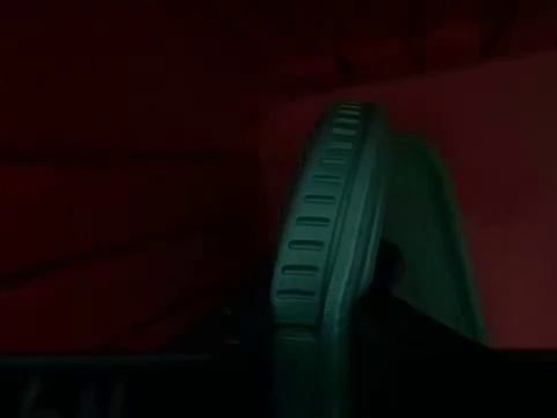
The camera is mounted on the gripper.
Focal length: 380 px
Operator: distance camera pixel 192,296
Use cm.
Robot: 17.0 cm
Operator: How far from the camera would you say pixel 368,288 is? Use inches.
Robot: 3.2 in
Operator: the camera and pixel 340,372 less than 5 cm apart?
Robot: no
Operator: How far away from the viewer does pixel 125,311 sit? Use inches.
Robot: 5.2 in
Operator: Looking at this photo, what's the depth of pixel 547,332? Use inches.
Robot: 8.4 in
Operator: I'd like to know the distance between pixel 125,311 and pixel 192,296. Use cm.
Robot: 4.1 cm
